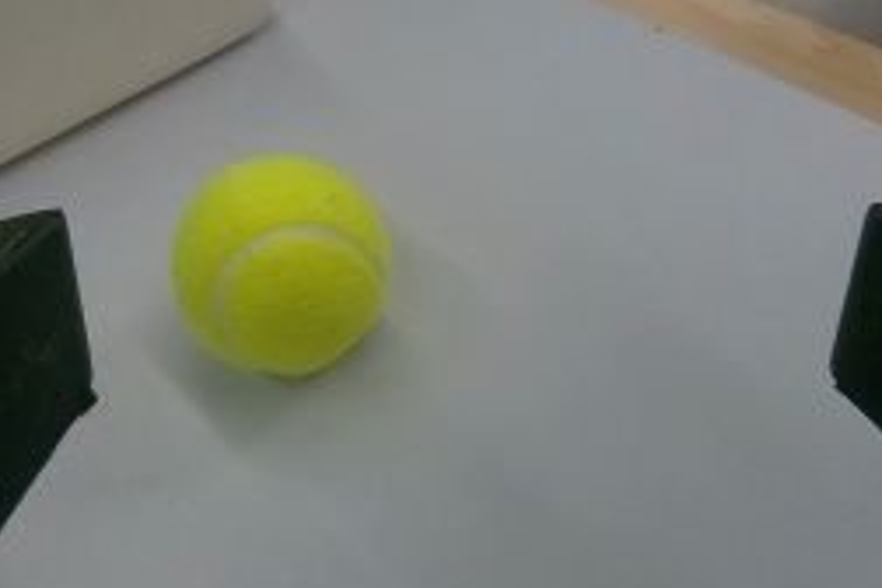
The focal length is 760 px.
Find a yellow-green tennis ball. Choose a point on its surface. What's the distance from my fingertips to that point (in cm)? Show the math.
Where the fingertips would meet: at (465, 292), depth ≈ 11.2 cm
Yellow-green tennis ball: at (278, 271), depth ≈ 20.6 cm
Forward = object depth − fingertip depth = 20.6 − 11.2 = 9.4 cm
Right of the fingertips ≈ -4.3 cm
Down from the fingertips ≈ 0.0 cm
Total distance = √(forward² + right² + down²) = √(9.4² + (-4.3)² + 0.0²) = 10.3 cm
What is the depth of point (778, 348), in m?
0.257
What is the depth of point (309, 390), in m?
0.245
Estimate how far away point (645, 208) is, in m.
0.303
